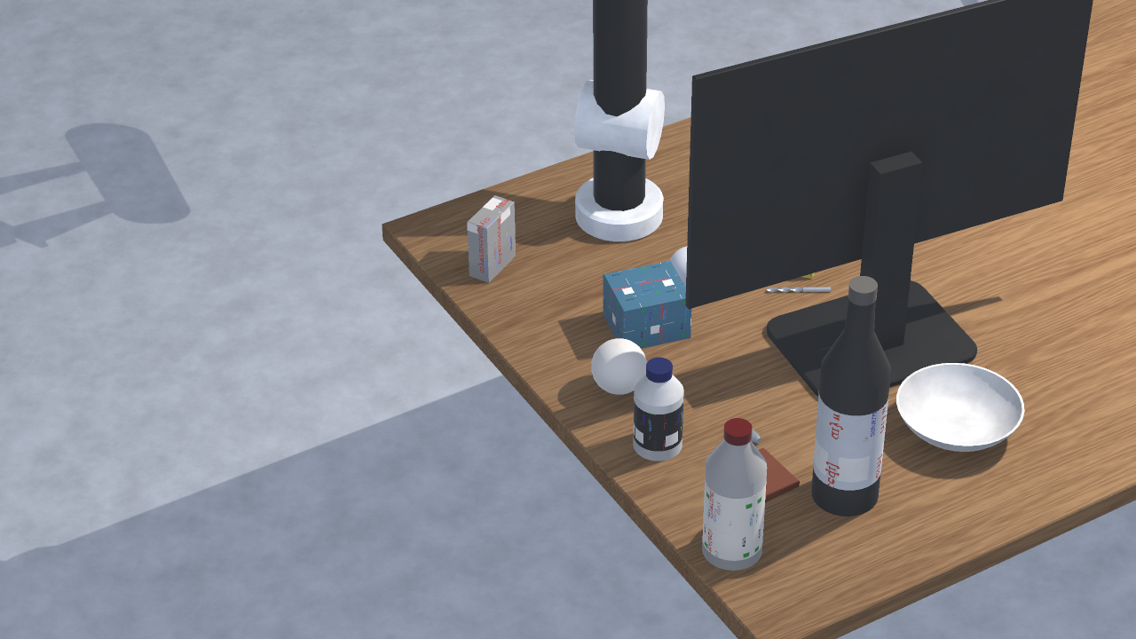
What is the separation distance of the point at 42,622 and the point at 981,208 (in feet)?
5.097

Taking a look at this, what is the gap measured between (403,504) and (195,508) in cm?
32.4

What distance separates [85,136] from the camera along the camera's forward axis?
4.494m

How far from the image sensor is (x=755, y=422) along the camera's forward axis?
277.8 cm

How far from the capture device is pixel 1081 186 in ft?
10.314

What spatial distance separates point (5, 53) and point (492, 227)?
6.881 ft

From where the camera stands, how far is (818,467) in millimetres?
2634

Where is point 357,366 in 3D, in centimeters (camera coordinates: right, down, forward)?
(-35.3, 8.0, 395.3)

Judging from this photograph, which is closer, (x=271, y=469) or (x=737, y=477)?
(x=737, y=477)

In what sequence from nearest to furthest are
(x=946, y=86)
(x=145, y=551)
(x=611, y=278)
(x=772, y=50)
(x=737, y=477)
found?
(x=737, y=477), (x=946, y=86), (x=611, y=278), (x=145, y=551), (x=772, y=50)

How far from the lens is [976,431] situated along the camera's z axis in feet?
9.042

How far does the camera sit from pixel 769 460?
271.5 centimetres

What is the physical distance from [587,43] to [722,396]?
2031mm

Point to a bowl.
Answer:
(959, 406)

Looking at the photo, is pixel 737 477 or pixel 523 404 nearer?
pixel 737 477

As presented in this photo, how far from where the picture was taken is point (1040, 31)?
2.698 m

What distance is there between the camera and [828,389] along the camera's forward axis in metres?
2.556

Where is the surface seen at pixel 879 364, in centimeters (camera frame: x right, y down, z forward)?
(33.6, 4.8, 253.8)
